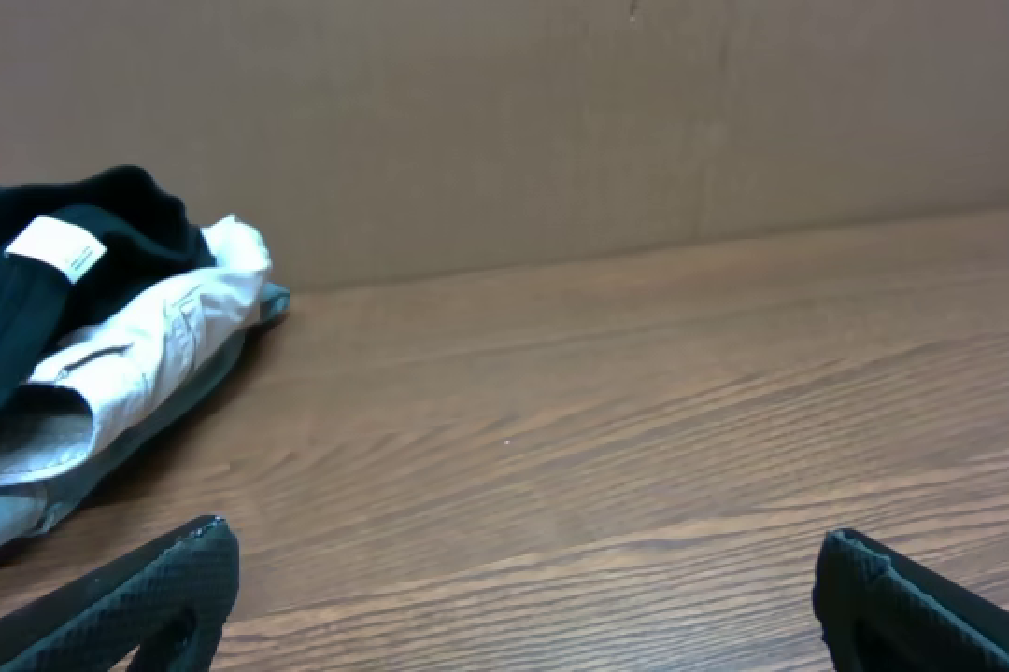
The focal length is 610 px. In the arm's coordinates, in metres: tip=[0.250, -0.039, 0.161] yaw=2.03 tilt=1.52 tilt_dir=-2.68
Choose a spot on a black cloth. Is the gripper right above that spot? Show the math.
Black cloth: at (8, 305)
Going straight down, the gripper lands: below the picture
Gap right in the picture ≈ -0.241 m
Gap up in the picture ≈ 0.183 m
Picture right, in the arm's axes = (cos(yaw), sin(yaw)) = (cos(2.03), sin(2.03)) = (-0.443, 0.896)
Picture up, in the arm's axes = (-sin(yaw), cos(yaw)) = (-0.896, -0.443)
Move = gap right · picture right + gap up · picture up = -0.241 · (-0.443, 0.896) + 0.183 · (-0.896, -0.443) = (-0.057, -0.297) m
Target = tip + move = (0.250, -0.039) + (-0.057, -0.297) = (0.193, -0.336) m
Length of the move = √((-0.057)² + (-0.297)²) = 0.302 m
Lined up (within 0.02 m)? 0.302 ≥ 0.02, so no
